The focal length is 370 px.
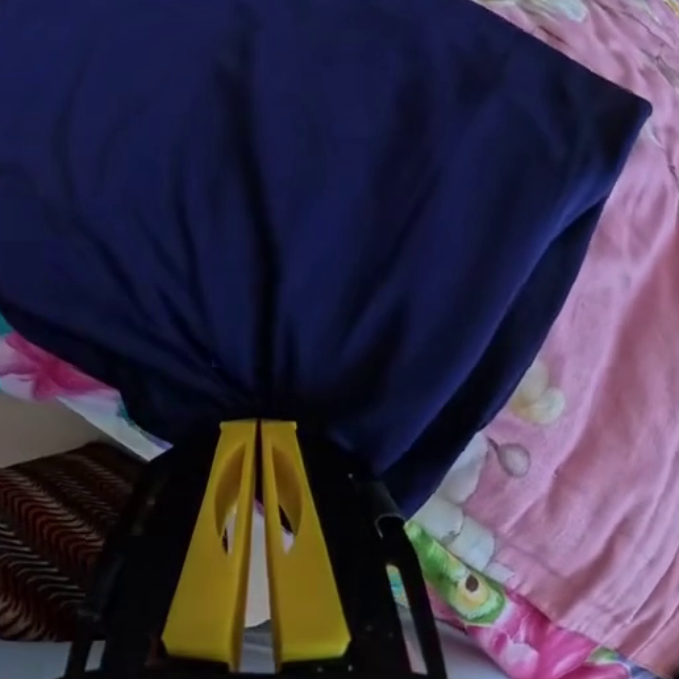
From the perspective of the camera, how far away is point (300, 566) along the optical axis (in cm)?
6.4

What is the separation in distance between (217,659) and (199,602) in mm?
12

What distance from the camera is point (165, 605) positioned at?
0.050 meters

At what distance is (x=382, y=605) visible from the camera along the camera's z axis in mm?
58

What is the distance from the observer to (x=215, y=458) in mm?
91

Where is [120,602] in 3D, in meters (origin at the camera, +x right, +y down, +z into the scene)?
(-0.040, 0.048, 0.048)

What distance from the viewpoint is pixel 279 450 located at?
0.329 feet

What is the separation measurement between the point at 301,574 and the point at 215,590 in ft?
0.058

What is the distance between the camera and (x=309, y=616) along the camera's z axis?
0.054 m

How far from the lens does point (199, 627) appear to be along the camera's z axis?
48 mm

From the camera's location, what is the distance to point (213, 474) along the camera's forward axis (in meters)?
0.085

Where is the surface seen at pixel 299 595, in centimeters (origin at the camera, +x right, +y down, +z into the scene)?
(-0.6, 4.7, 5.8)

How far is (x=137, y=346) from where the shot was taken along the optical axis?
0.416ft

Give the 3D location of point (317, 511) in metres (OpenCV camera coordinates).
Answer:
(-0.004, 0.039, 0.078)
